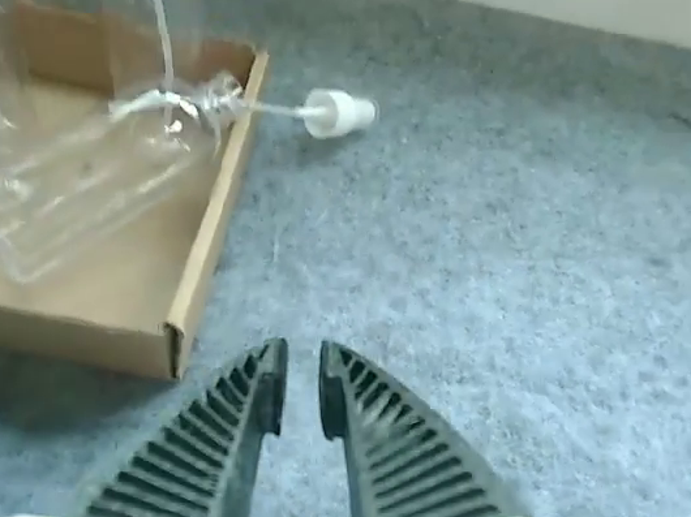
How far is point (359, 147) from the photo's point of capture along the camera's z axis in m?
0.311

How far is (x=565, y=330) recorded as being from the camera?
263 millimetres

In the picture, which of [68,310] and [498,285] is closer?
[68,310]

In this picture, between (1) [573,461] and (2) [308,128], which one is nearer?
(1) [573,461]

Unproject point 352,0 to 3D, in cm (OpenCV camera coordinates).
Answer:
(0.5, -17.6, 39.8)

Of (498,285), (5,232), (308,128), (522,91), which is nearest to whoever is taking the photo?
(5,232)

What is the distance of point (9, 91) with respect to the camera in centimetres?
28.6

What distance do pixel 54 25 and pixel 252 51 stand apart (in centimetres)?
9.5

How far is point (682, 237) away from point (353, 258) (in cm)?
18.2

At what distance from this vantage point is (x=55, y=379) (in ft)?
0.686

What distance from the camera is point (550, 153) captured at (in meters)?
0.337

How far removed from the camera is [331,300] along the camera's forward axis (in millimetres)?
250

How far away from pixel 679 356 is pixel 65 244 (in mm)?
270

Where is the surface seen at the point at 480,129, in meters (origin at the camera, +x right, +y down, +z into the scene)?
(0.078, -0.075, 0.338)

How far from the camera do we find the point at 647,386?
0.831 feet

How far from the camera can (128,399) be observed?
20.9cm

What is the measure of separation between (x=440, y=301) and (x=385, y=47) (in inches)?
7.52

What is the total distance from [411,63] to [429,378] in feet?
0.706

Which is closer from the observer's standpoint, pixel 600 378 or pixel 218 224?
pixel 218 224

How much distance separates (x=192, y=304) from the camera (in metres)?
0.199

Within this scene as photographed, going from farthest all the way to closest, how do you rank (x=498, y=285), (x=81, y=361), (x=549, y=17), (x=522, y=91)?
(x=549, y=17) > (x=522, y=91) > (x=498, y=285) > (x=81, y=361)

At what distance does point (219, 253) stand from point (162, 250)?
0.025m

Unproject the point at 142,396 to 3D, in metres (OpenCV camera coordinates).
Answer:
(-0.072, 0.049, 0.211)
